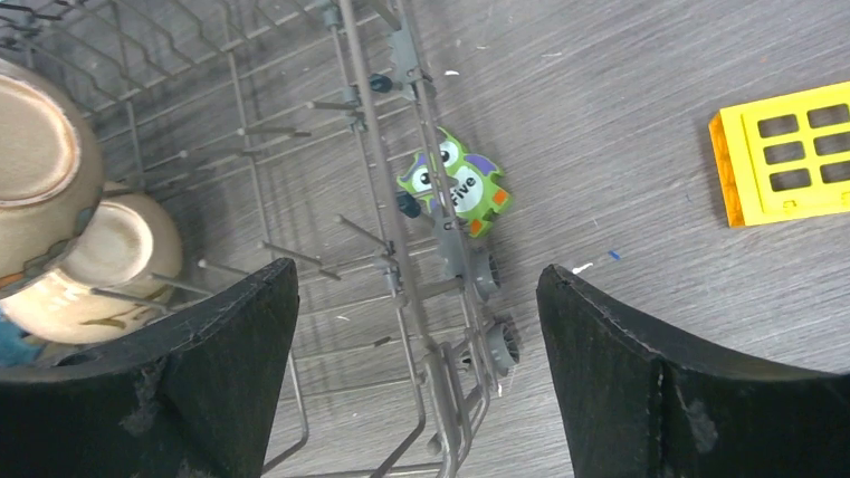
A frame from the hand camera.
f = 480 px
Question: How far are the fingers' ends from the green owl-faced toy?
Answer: 6.7 inches

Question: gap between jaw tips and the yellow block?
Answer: 8.7 inches

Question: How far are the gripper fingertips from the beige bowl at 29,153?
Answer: 6.9 inches

